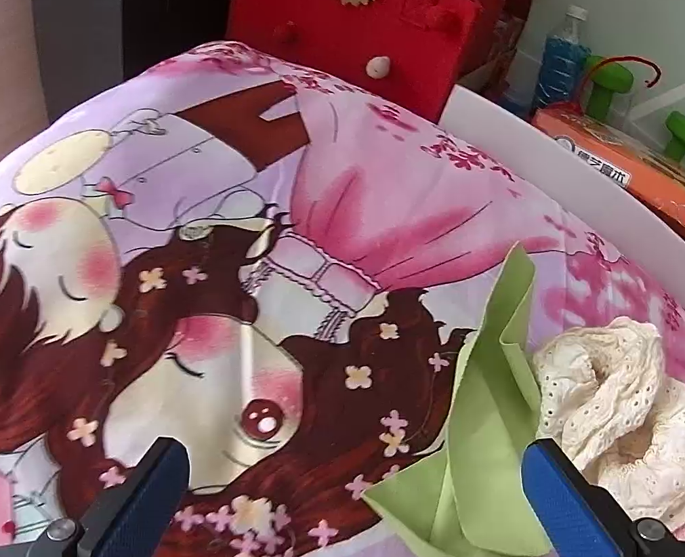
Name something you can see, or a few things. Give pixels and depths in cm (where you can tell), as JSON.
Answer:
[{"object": "folded green cloth", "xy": [480, 429], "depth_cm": 17.0}, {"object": "cream lace garment", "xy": [626, 402]}]

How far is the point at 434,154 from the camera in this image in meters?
0.322

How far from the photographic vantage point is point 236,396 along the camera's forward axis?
169 mm

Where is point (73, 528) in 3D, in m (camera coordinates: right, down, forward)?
(-0.056, 0.048, 0.060)

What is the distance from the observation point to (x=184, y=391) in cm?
16.4

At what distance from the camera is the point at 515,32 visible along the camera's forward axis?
0.495m

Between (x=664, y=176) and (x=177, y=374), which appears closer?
(x=177, y=374)

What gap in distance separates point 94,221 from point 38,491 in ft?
0.449

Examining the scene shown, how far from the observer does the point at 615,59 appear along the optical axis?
0.383 m

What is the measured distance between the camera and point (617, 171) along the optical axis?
13.81 inches

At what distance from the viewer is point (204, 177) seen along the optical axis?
23.5 centimetres

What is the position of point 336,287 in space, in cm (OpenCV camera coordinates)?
(-0.3, 0.5, 21.6)

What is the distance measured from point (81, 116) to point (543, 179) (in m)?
0.395

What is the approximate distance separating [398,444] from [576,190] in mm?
304

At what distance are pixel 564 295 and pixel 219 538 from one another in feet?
0.828

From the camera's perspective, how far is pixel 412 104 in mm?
396

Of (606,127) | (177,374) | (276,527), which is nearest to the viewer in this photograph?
(276,527)

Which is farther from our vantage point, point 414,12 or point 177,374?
point 414,12
